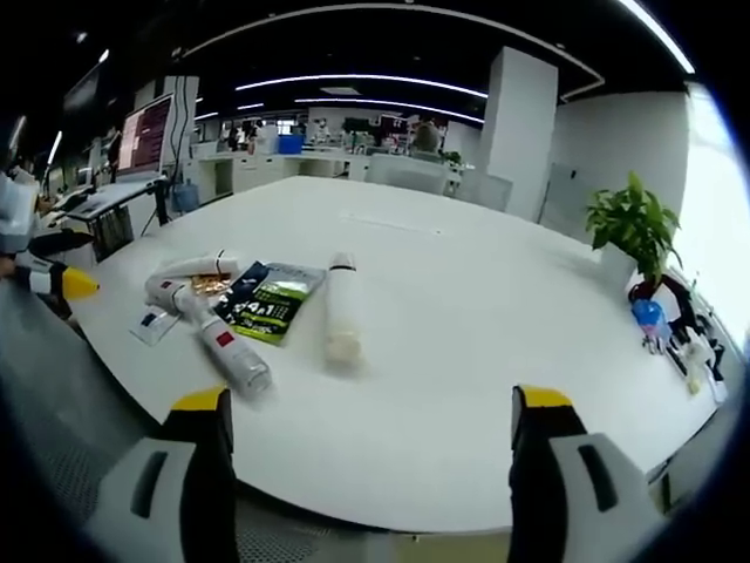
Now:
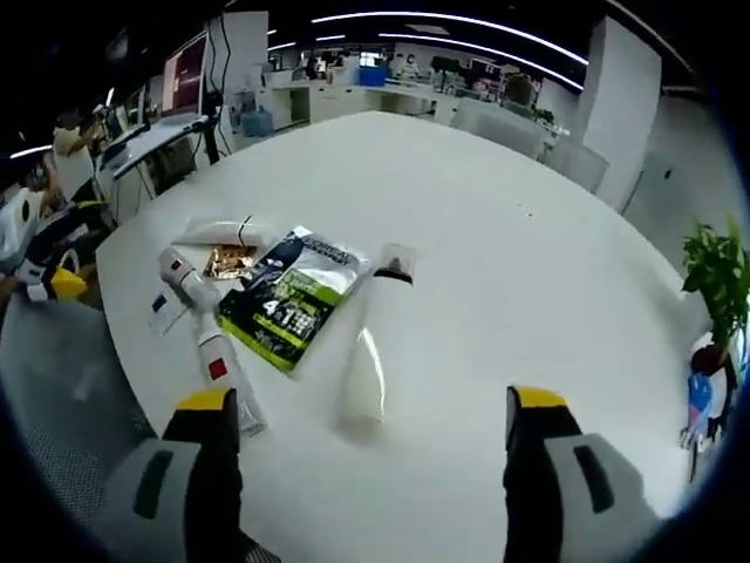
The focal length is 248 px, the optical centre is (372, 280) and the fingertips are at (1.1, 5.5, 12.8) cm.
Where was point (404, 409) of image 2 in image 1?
[373, 348]
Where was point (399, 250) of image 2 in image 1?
[344, 255]
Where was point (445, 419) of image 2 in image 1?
[407, 351]
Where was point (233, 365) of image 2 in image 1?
[238, 335]
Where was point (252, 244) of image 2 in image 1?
[227, 271]
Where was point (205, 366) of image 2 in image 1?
[211, 342]
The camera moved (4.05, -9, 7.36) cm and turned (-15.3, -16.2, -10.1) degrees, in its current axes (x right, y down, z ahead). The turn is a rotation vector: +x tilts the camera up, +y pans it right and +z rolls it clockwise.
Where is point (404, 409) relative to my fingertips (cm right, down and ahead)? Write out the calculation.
In image 1: (373, 348)
Lens distortion: too large to triangulate
Depth ≈ 17.5 cm
Right of the camera ≈ 2.6 cm
Down from the camera ≈ 10.2 cm
From the fingertips = (right, down, depth) - fingertips = (2.6, 10.2, 17.5) - (1.1, 5.5, 12.8) = (1.5, 4.7, 4.7) cm
If I closed now, would that point be between the fingertips? no
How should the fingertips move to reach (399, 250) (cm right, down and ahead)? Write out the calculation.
In image 1: (344, 255)
Lens distortion: small
Without the rotation = (344, 255) rotated by (15.3, 16.2, 10.1) degrees = (427, 185)
Shift in y = 185 - 250 = -65 px
Pixels from centre = 185 - 280 = -95 px
Depth = (focal length · move down - pixels from centre · move ahead) / shift = (248 · (-9) - (-95) · 7.36) / (-65) = (-2232 - (-699.2)) / (-65) = -1532.8 / (-65) = 23.6 cm
Right of the camera = (x - centre x) · depth / focal length = (399 - 372) · 23.6 / 248 = 2.6 cm
Down from the camera = (y - centre y) · depth / focal length = (250 - 280) · 23.6 / 248 = -2.9 cm
From the fingertips = (right, down, depth) - fingertips = (2.6, -2.9, 23.6) - (1.1, 5.5, 12.8) = (1.5, -8.4, 10.8) cm
If I closed now, would that point be between the fingertips? no
